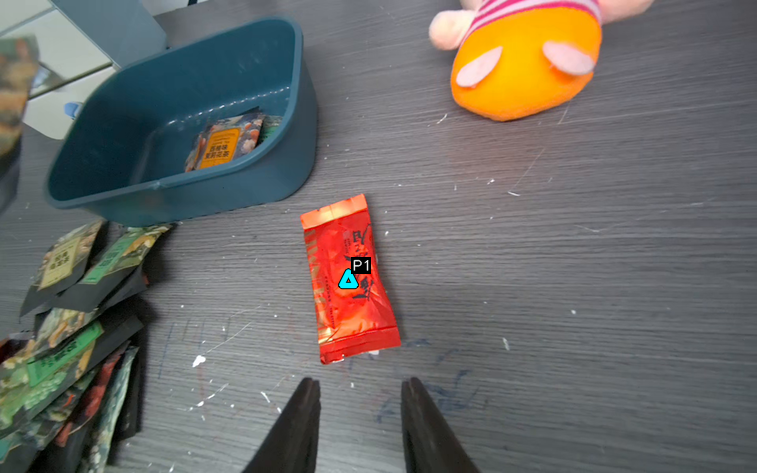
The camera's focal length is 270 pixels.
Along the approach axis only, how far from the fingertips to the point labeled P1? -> 8.9 cm
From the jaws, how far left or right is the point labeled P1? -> 1.4 cm to the left
